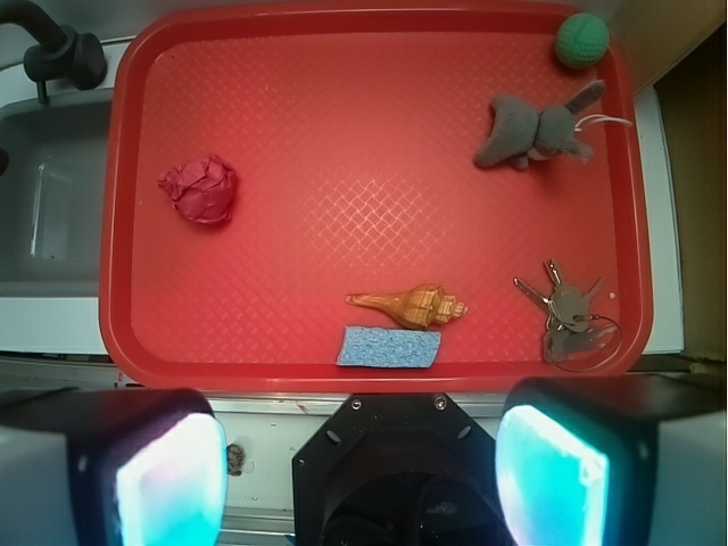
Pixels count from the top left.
In the real scene, the point at x=282, y=238 and the tray at x=342, y=137 are separated by 95mm, point to point.
The camera depth at the tray at x=342, y=137 is 300mm.
The distance between the camera and the point at x=276, y=147 comes out to 300mm.
Going straight from the point at x=172, y=303 to the point at x=276, y=147 covers 149mm.
The camera is separated from the point at x=282, y=238 by 293mm.
